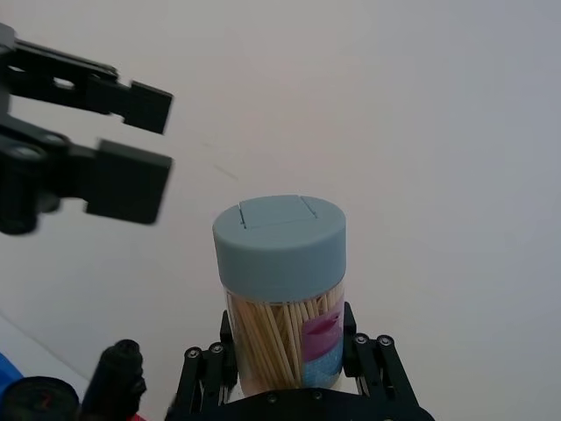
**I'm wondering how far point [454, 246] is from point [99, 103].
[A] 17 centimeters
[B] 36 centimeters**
[B] 36 centimeters

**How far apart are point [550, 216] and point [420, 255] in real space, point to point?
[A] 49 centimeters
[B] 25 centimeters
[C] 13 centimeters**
[C] 13 centimeters

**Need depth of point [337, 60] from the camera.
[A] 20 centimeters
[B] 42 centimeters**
[B] 42 centimeters

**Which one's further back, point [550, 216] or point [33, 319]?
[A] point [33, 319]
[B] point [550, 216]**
[A] point [33, 319]

